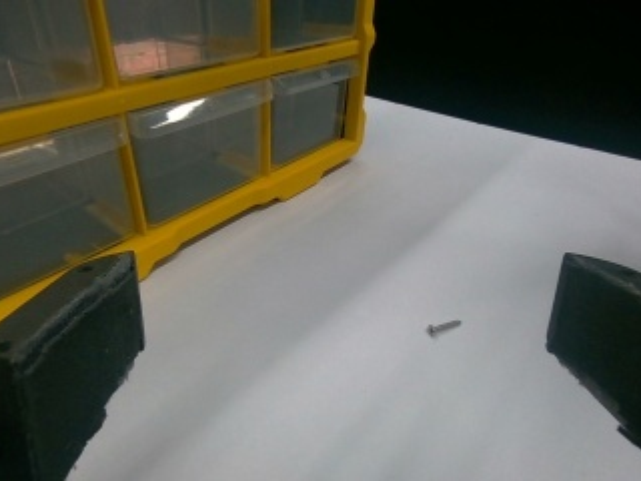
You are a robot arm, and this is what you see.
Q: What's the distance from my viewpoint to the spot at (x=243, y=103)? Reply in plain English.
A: 30.2 cm.
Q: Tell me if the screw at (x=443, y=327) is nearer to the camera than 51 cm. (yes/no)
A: Yes.
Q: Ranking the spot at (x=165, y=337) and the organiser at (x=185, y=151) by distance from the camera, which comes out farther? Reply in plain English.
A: Looks like the organiser at (x=185, y=151).
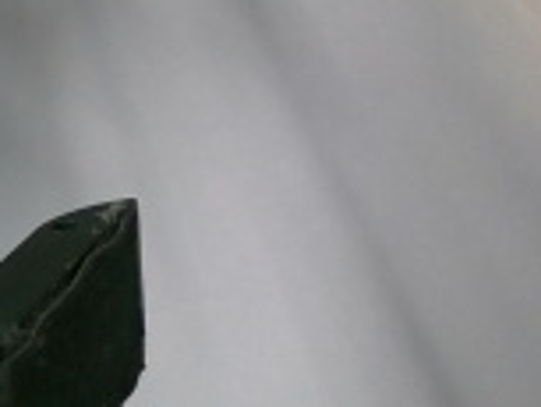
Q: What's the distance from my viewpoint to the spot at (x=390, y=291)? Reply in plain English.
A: 23.4 cm.
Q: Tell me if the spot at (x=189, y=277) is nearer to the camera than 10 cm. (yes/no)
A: No.
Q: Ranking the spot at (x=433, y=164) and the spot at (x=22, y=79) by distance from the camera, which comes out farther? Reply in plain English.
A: Looks like the spot at (x=22, y=79).
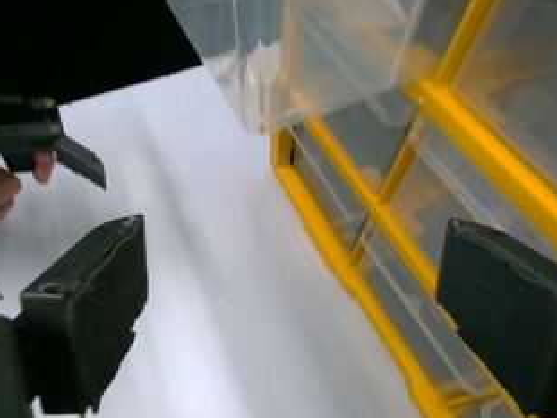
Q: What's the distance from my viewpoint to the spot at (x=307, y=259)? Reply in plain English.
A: 36.7 cm.
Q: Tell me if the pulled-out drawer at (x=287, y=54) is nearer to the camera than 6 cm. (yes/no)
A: No.
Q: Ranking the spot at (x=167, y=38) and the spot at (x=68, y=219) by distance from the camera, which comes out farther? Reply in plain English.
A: Looks like the spot at (x=167, y=38).
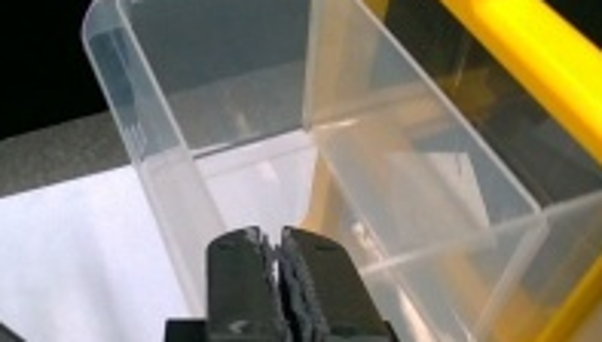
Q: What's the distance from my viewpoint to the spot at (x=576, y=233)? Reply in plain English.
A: 16.1 cm.
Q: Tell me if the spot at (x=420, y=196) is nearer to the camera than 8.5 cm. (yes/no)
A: No.
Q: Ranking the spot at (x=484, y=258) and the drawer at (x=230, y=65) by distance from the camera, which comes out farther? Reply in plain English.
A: Looks like the drawer at (x=230, y=65).
